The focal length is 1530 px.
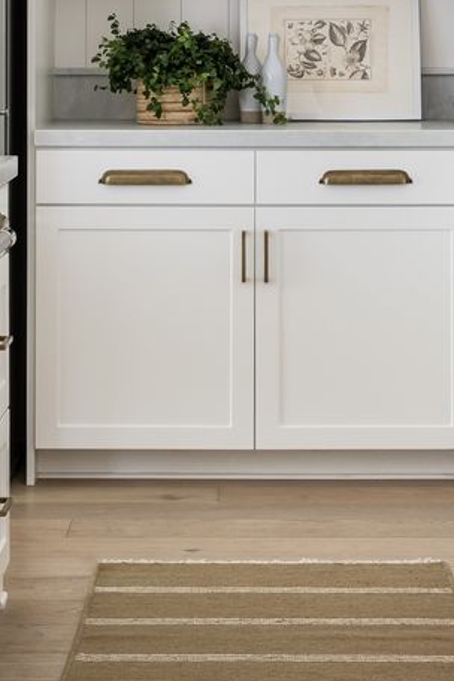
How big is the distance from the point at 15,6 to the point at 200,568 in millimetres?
1490

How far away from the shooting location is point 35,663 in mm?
2815

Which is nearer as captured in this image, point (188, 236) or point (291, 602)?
point (291, 602)

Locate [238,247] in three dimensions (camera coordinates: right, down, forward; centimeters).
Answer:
(3, -24, 386)

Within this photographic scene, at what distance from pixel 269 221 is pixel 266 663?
4.51ft

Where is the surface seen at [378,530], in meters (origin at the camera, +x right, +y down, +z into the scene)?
(0.35, 0.44, 3.61)

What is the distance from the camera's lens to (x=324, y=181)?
3.84 m

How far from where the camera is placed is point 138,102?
4.32 metres

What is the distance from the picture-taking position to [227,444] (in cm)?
394

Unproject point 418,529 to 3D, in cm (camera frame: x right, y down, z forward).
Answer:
(45, 44, 362)

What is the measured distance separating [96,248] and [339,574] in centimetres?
109

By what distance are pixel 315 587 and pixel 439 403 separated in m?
0.88

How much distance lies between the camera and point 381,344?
3905mm

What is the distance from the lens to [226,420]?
12.9ft

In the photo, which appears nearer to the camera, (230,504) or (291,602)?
(291,602)

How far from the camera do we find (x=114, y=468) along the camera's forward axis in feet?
13.3

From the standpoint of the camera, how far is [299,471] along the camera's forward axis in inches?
159

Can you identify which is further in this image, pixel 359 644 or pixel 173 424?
pixel 173 424

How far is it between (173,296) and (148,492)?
506mm

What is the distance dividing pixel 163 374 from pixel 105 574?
75 centimetres

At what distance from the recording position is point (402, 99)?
4.31m
